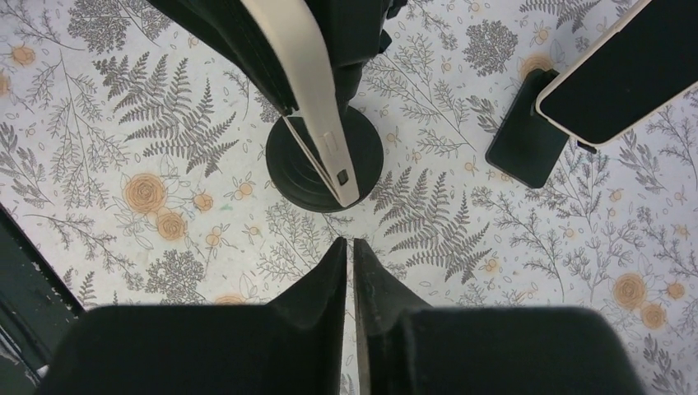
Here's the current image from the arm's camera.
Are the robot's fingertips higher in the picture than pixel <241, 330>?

yes

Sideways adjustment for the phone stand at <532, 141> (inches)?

right by 7.5 in

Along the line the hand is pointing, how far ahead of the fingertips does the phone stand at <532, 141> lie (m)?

0.208 m

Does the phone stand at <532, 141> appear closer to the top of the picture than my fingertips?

yes

